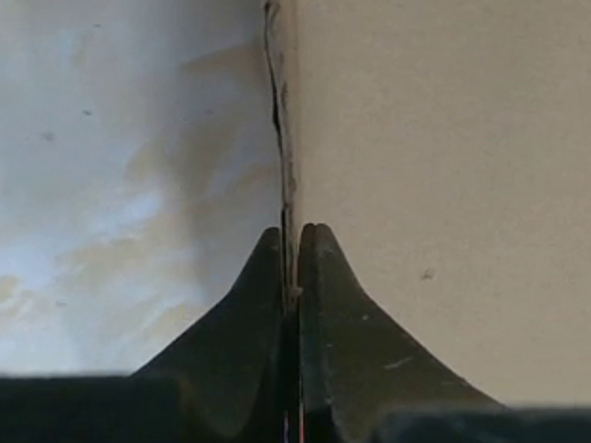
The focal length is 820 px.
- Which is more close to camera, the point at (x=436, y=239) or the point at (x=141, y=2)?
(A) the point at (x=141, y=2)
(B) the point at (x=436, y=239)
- (A)
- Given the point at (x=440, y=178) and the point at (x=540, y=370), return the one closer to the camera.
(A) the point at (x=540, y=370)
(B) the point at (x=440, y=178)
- (B)
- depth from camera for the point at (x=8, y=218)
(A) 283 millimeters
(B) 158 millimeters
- (B)
